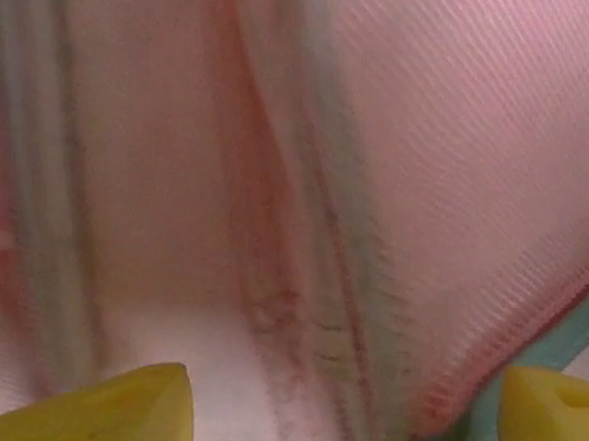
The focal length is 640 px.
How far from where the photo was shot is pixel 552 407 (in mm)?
76

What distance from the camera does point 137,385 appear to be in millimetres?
86

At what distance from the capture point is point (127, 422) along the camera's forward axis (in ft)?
0.250

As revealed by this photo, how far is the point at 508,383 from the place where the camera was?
9.0 cm

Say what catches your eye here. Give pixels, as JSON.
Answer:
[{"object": "grey-trimmed pocket", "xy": [515, 143]}]

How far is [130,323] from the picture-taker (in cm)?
11.4

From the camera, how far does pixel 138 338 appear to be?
0.116 meters
